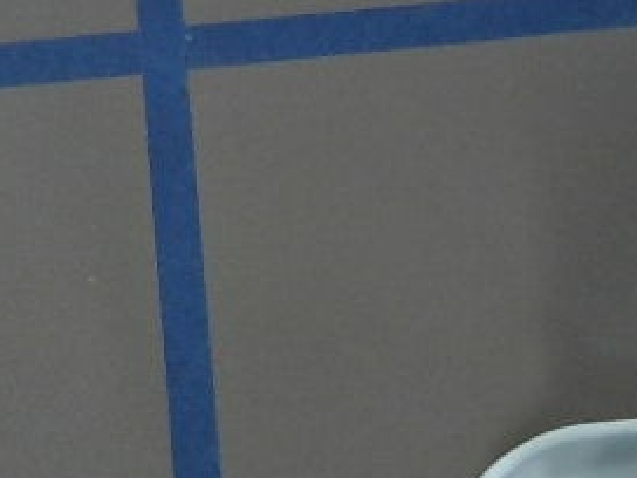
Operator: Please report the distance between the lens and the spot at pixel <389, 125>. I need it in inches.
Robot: 9.5 inches.
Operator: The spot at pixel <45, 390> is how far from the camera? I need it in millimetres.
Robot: 241 millimetres.
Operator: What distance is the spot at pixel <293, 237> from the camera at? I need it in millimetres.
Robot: 241 millimetres.
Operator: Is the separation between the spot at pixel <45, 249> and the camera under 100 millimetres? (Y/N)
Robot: N.
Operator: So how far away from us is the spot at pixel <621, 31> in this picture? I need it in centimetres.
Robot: 24.0 centimetres.
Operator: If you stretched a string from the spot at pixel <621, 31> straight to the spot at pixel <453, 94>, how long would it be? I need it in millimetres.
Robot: 41 millimetres.
